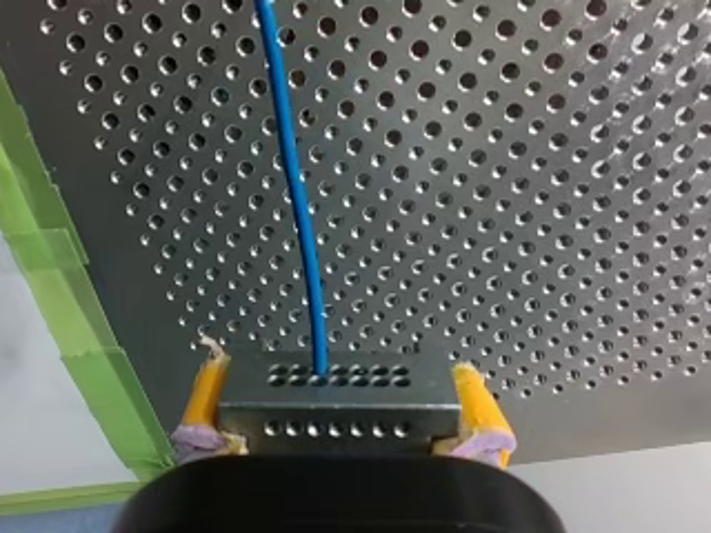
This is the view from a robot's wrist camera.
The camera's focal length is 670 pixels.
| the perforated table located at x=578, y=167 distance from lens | 352 millimetres |
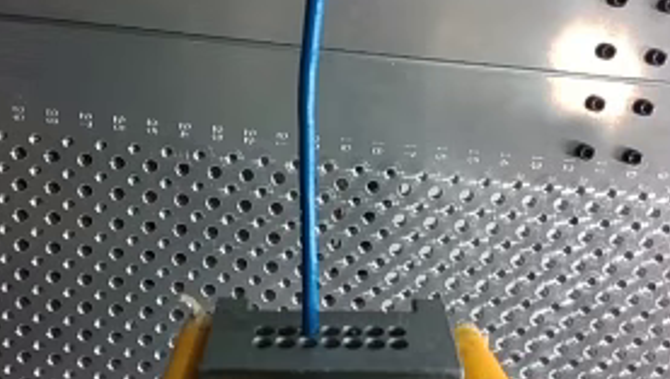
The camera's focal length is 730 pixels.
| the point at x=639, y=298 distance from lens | 483 millimetres |
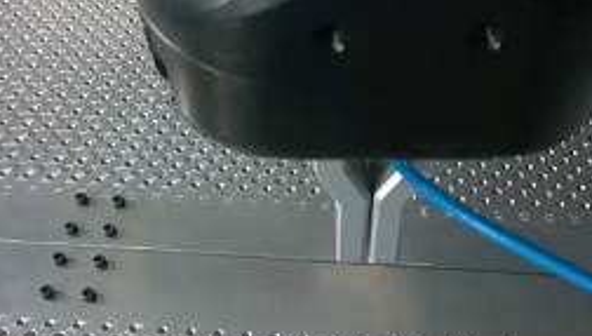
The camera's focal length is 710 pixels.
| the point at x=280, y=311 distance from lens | 508 millimetres |
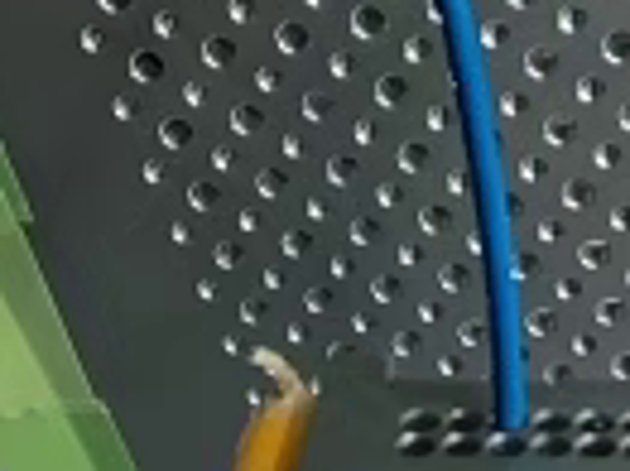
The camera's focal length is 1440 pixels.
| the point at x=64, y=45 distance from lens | 383 millimetres |
